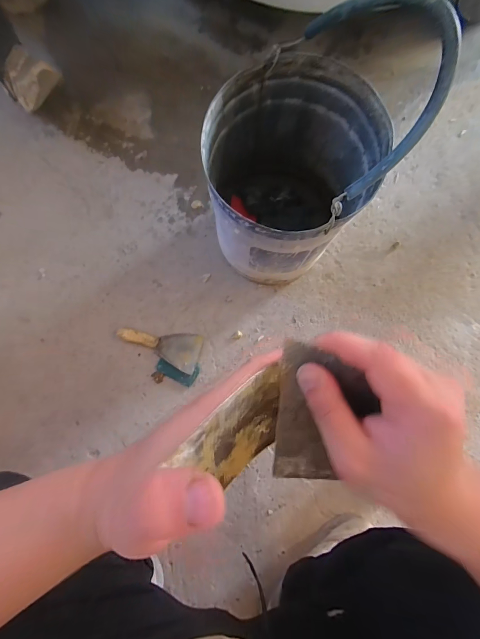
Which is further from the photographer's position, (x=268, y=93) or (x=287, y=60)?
(x=268, y=93)

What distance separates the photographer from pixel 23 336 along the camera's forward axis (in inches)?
27.97

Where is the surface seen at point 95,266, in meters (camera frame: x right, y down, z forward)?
(-0.367, -0.135, 0.742)

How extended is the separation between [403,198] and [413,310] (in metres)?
0.299

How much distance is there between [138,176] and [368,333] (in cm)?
71.3

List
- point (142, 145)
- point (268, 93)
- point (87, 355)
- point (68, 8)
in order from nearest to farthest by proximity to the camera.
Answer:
1. point (268, 93)
2. point (87, 355)
3. point (142, 145)
4. point (68, 8)

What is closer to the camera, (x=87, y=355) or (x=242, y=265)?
(x=242, y=265)

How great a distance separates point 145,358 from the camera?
0.713 metres

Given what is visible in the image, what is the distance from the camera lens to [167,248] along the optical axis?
0.759 meters

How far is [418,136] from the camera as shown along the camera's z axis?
325 mm

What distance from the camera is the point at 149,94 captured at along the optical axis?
2.600ft

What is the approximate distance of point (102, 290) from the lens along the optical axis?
73.4 cm

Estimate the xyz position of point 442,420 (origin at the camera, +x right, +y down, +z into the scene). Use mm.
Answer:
(105, 52, 160)

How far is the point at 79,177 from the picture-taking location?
0.774 metres

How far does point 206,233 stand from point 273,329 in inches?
11.89

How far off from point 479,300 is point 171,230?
805 mm

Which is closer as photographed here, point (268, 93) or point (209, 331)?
point (268, 93)

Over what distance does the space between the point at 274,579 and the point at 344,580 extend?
0.289 meters

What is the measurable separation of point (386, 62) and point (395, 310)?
2.428 feet

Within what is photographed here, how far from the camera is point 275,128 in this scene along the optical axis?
1.865 feet

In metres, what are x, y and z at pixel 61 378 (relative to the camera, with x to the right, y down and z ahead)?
(-0.425, 0.139, 0.703)

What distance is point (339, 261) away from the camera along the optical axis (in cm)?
75.9

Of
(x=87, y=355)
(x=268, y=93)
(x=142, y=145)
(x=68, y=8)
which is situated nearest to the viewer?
(x=268, y=93)
